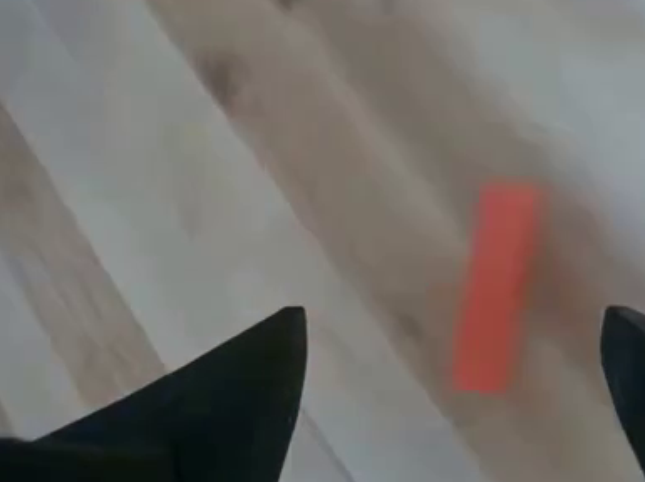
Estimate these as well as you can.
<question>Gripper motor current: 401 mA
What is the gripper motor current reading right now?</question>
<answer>The gripper motor current is 401 mA.</answer>
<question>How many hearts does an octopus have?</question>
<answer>Three hearts</answer>
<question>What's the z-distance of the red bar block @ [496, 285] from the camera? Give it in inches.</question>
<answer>about 6 in</answer>
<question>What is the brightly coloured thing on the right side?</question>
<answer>It looks like a red rectangular block.</answer>
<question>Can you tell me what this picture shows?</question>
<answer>A red, bar-shaped block lies on a wood-patterned surface, with two dark gripper fingers at the edges of the view.</answer>
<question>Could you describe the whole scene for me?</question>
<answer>The camera looks down at a surface with diagonal bands of pale grey and brown wood grain. A single red oblong block lies to the right, and black gripper fingers reach in from the lower left and the right edge. The picture is a little blurry.</answer>
